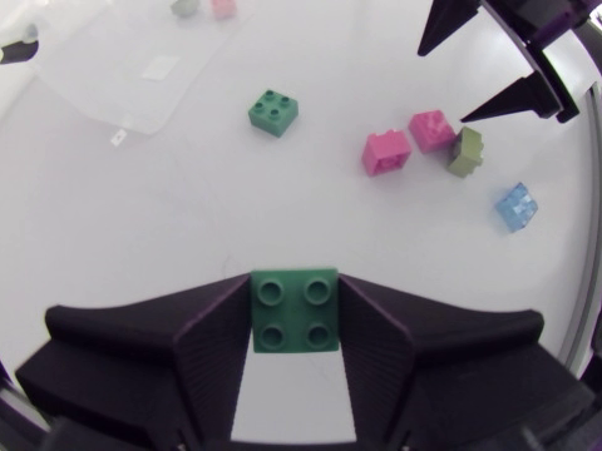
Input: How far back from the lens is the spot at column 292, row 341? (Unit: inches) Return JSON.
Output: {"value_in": 3.8}
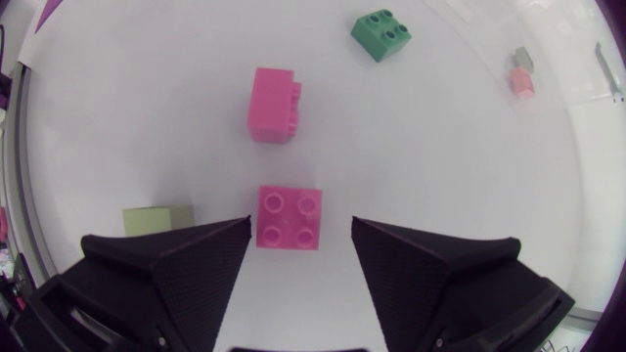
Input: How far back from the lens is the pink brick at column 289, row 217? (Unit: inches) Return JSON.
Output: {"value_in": 4.2}
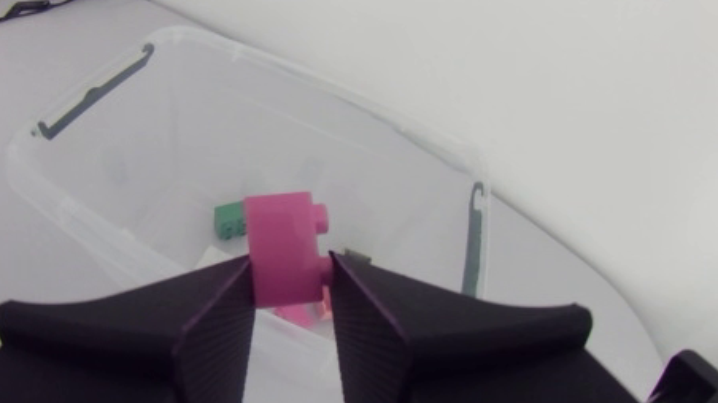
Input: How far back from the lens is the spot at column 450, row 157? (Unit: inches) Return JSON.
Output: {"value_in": 10.5}
